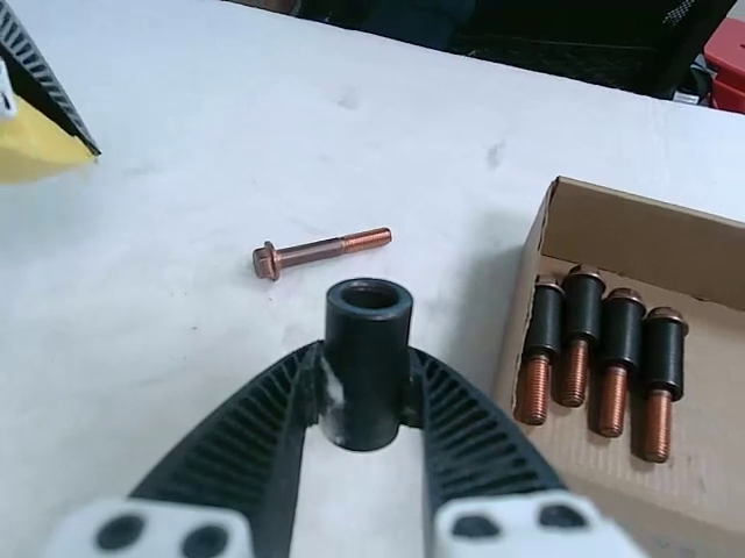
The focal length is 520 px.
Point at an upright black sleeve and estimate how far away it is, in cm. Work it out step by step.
Position in the image: (369, 337)
Edges: (361, 450), (370, 278)
Span in pixels = sqrt((370 - 361)^2 + (450 - 278)^2) = 172 px
Physical span: about 4.2 cm
Depth = focal length * physical span / span in pixels = 520 * 4.2 / 172 = 12.7 cm
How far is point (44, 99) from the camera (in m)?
0.16
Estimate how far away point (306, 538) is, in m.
0.19
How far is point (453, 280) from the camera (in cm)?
27.3
